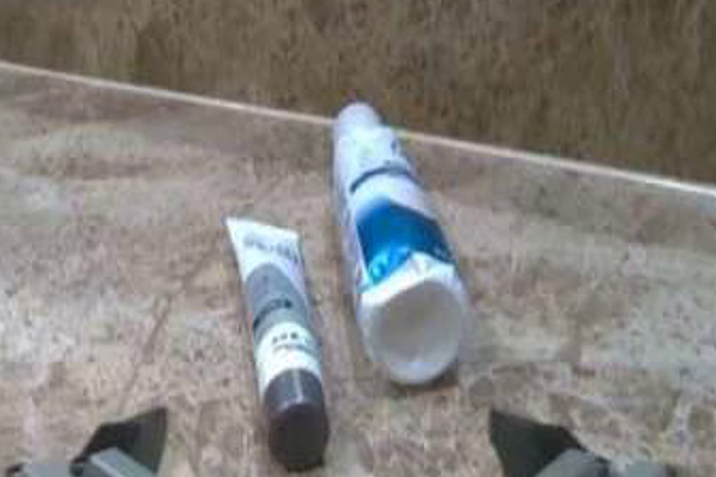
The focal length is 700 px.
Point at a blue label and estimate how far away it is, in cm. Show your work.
Pixel: (395, 233)
Edge pixels: (361, 248), (437, 226)
Apparent size = √((437 - 361)² + (248 - 226)²) = 79 px
True size ≈ 2.9 cm
Depth = focal length · true size / apparent size = 700 · 2.9 / 79 = 25.7 cm
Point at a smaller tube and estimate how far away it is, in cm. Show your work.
Pixel: (284, 339)
Edge pixels: (254, 346), (314, 334)
Apparent size = √((314 - 254)² + (346 - 334)²) = 61 px
True size ≈ 2.1 cm
Depth = focal length · true size / apparent size = 700 · 2.1 / 61 = 24.1 cm
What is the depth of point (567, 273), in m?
0.29
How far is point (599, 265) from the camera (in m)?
0.29
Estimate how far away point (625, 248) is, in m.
0.30
